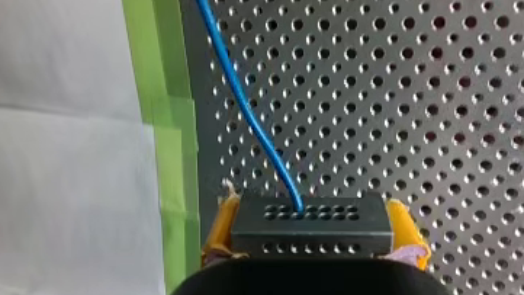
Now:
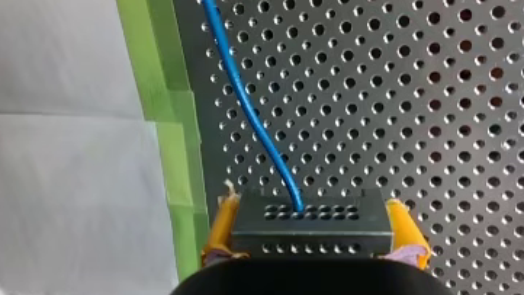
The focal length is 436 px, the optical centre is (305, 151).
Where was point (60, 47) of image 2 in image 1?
[62, 45]
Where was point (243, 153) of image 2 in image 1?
[239, 166]
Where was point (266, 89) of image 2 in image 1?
[267, 106]
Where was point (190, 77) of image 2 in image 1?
[192, 87]
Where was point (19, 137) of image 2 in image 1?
[12, 130]
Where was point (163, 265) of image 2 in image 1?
[150, 266]
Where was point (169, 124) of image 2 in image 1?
[167, 129]
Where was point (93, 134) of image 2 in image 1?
[89, 134]
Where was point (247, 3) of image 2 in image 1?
[255, 22]
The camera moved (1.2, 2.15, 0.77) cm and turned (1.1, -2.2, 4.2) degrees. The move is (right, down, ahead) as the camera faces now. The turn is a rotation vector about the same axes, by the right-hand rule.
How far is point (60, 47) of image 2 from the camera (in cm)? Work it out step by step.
Same point in image 1: (62, 45)
Lens distortion: small
Corrected for the turn = (62, 45) rotated by (-1.1, 2.2, -4.2) degrees = (78, 73)
Disparity in y = 73 - 47 = 26 px
Pixels from centre = 73 - 151 = -78 px
Depth = (focal length * move down - pixels from centre * move ahead) / disparity = (436 * 2.15 - (-78) * 0.77) / 26 = (937.4 - (-60.06)) / 26 = 997.46 / 26 = 38.4 cm
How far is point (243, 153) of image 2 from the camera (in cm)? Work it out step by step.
Same point in image 1: (239, 166)
Lens distortion: small
Corrected for the turn = (239, 166) rotated by (-1.1, 2.2, -4.2) degrees = (258, 178)
Disparity in y = 178 - 153 = 25 px
Pixels from centre = 178 - 151 = 27 px
Depth = (focal length * move down - pixels from centre * move ahead) / disparity = (436 * 2.15 - 27 * 0.77) / 25 = (937.4 - 20.79) / 25 = 916.61 / 25 = 36.7 cm
